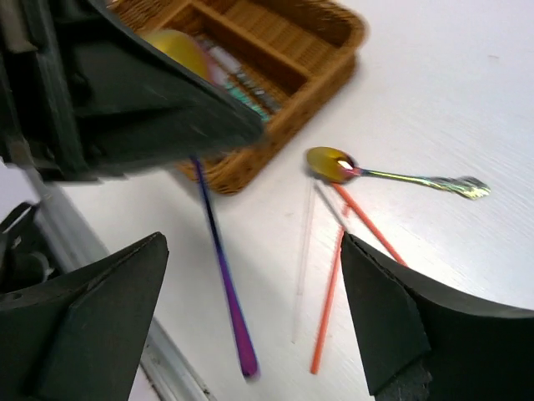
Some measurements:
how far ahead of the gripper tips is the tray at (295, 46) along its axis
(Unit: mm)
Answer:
Roughly 407 mm ahead of the tips.
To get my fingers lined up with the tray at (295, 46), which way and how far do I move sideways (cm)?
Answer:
I'd say 4.6 cm right.
